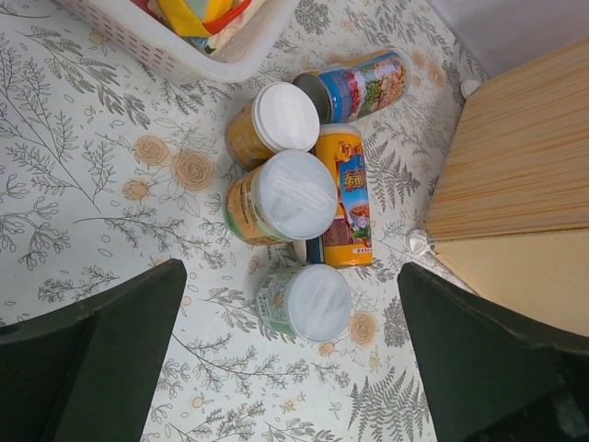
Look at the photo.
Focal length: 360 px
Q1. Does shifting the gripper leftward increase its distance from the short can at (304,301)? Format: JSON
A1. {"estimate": true}

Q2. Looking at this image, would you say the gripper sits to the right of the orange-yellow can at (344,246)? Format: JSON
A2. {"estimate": false}

